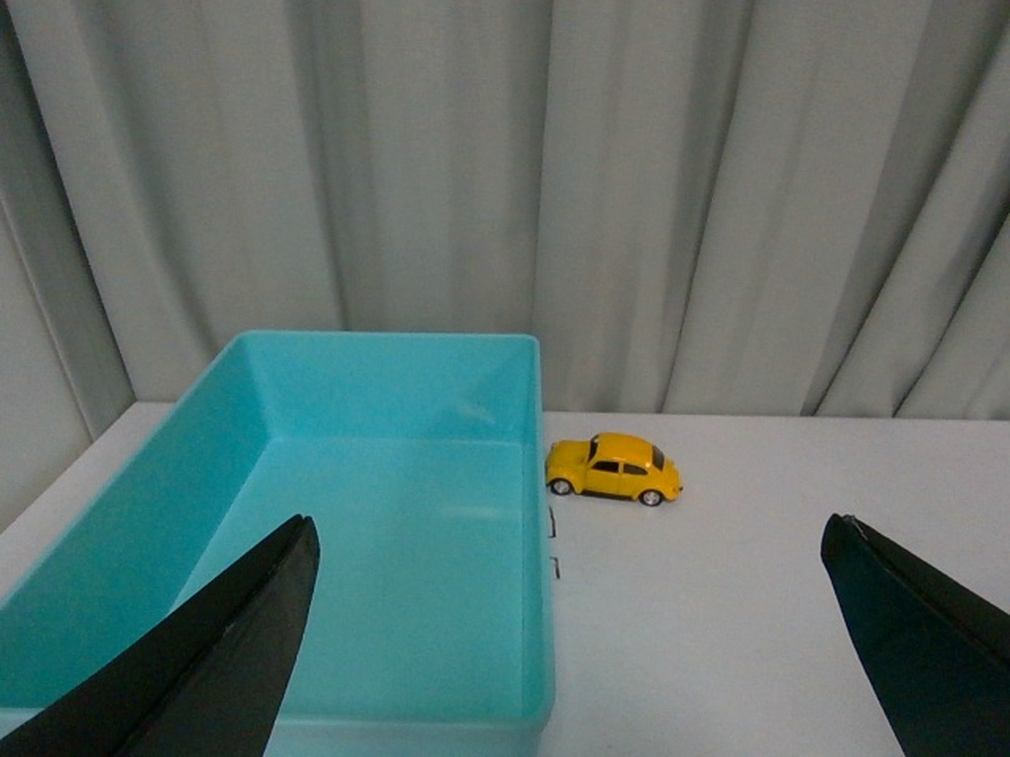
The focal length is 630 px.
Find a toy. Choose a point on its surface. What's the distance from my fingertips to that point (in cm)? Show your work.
Where the fingertips would meet: at (559, 520), depth: about 10.2 cm
Toy: at (622, 466), depth: about 47.9 cm
Forward = object depth - fingertip depth = 47.9 - 10.2 = 37.7 cm
Right of the fingertips: about 8.1 cm
Down from the fingertips: about 3.8 cm
Distance = sqrt(forward^2 + right^2 + down^2) = sqrt(37.7^2 + 8.1^2 + 3.8^2) = 38.7 cm
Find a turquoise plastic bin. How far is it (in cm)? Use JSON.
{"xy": [395, 437], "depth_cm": 55.0}
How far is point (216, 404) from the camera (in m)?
0.455
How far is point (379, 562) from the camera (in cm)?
42.8
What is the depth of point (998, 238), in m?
0.490
